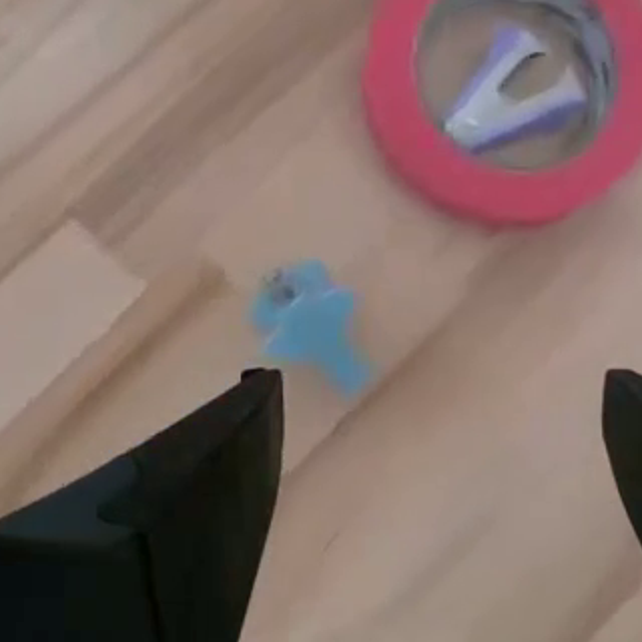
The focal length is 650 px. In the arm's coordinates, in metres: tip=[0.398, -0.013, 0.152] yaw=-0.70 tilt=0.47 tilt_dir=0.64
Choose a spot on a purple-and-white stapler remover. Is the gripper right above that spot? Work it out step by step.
Purple-and-white stapler remover: pixel (484, 111)
Spot straight below the gripper: (372, 378)
Offset right in the image ~ 0.044 m
Offset up in the image ~ 0.108 m
Image right, in the arm's axes = (cos(yaw), sin(yaw)) = (cos(-0.70), sin(-0.70)) = (0.765, -0.644)
Image up, in the arm's axes = (-sin(yaw), cos(yaw)) = (0.644, 0.765)
Move = offset right * image right + offset up * image up = 0.044 * (0.765, -0.644) + 0.108 * (0.644, 0.765) = (0.103, 0.054) m
Target = tip + move = (0.398, -0.013) + (0.103, 0.054) = (0.501, 0.041) m
Distance to move = sqrt(0.103**2 + 0.054**2) = 0.116 m
Lined up (within 0.02 m)? 0.116 >= 0.02, so no
